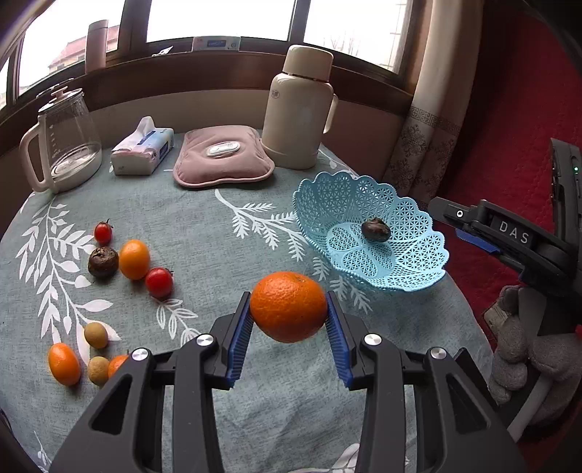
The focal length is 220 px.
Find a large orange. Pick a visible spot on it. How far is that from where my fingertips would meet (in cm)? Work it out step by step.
Where the fingertips would meet: pixel (288, 298), depth ≈ 13.1 cm
Large orange: pixel (287, 302), depth ≈ 9.6 cm
Forward = object depth - fingertip depth = 9.6 - 13.1 = -3.5 cm
Right of the fingertips ≈ 0.0 cm
Down from the fingertips ≈ -0.7 cm
Total distance = √(forward² + right² + down²) = √((-3.5)² + 0.0² + (-0.7)²) = 3.6 cm
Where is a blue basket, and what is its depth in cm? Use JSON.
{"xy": [332, 206], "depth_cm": 33.1}
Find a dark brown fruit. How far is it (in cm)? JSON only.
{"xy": [104, 260], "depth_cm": 18.7}
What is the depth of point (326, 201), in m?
0.326
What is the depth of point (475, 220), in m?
0.116
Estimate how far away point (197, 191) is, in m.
0.321
